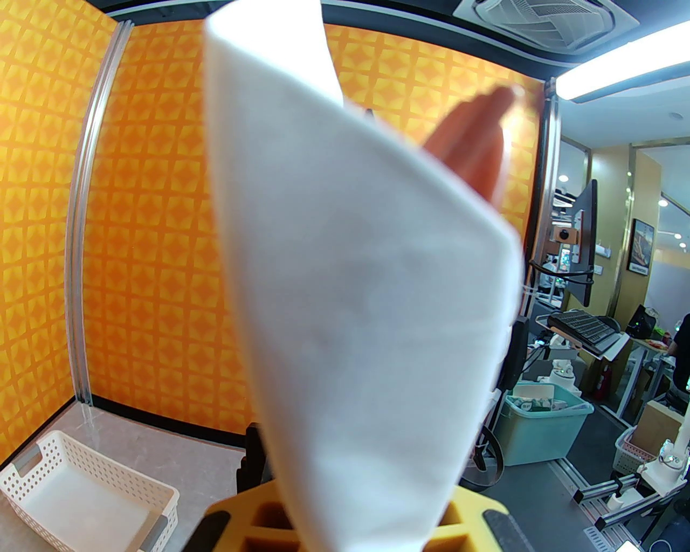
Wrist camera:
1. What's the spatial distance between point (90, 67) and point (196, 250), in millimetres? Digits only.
521
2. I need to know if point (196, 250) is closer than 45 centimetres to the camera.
no
